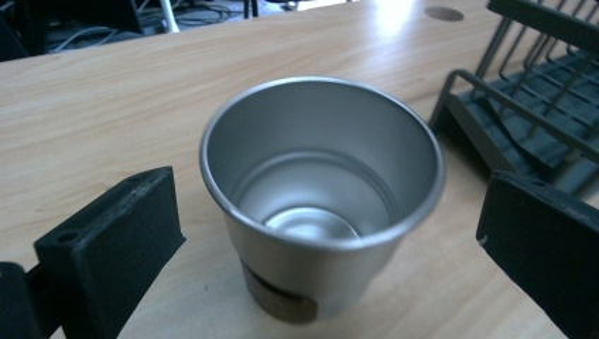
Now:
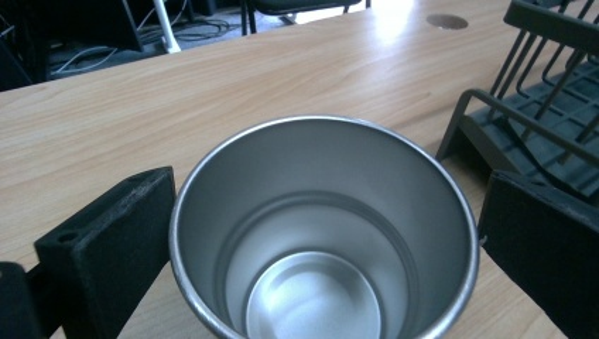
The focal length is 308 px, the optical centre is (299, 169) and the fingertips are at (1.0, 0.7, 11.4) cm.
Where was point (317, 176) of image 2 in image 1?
[317, 131]
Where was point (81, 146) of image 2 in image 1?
[96, 111]
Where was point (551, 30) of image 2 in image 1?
[530, 18]
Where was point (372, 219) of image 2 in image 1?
[362, 174]
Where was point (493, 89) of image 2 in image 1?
[478, 71]
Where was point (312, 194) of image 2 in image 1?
[311, 151]
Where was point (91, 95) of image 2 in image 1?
[103, 66]
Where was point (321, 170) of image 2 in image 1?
[320, 126]
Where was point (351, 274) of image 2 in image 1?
[342, 228]
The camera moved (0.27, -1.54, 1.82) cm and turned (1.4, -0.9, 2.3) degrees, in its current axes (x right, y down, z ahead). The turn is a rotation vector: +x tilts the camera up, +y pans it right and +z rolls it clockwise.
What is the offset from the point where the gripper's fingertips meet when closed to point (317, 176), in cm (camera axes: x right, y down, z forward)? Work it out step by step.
Same point in image 1: (317, 131)
Lens distortion: small
Without the rotation = (317, 131) rotated by (-1.4, 0.9, -2.3) degrees = (320, 138)
Parallax in y = 138 - 176 = -38 px
Pixels from centre = 138 - 169 = -31 px
Depth = (focal length * move down - pixels from centre * move ahead) / parallax = (308 * (-1.54) - (-31) * 1.82) / (-38) = (-474.32 - (-56.42)) / (-38) = -417.9 / (-38) = 11.0 cm
Right of the camera = (x - centre x) * depth / focal length = (317 - 299) * 11.0 / 308 = 0.6 cm
Down from the camera = (y - centre y) * depth / focal length = (176 - 169) * 11.0 / 308 = 0.2 cm
Offset = (right, down, depth) - fingertips = (0.6, 0.2, 11.0) - (1.0, 0.7, 11.4) = (-0.4, -0.5, -0.4) cm
Between the fingers? yes
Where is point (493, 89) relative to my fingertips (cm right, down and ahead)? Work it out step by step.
Same point in image 1: (478, 71)
Lens distortion: small
Without the rotation = (478, 71) rotated by (-1.4, 0.9, -2.3) degrees = (479, 71)
Parallax in y = 71 - 89 = -18 px
Pixels from centre = 71 - 169 = -98 px
Depth = (focal length * move down - pixels from centre * move ahead) / parallax = (308 * (-1.54) - (-98) * 1.82) / (-18) = (-474.32 - (-178.36)) / (-18) = -295.96 / (-18) = 16.4 cm
Right of the camera: about 10.5 cm
Down from the camera: about -4.3 cm
Offset = (right, down, depth) - fingertips = (10.5, -4.3, 16.4) - (1.0, 0.7, 11.4) = (9.5, -5.0, 5.0) cm
Between the fingers? no
